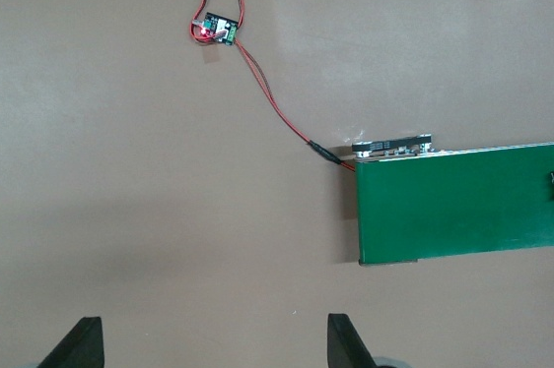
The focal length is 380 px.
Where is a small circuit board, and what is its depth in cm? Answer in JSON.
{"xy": [215, 24], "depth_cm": 55.5}
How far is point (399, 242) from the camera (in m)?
0.543
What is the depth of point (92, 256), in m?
0.619
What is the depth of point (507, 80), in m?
0.576
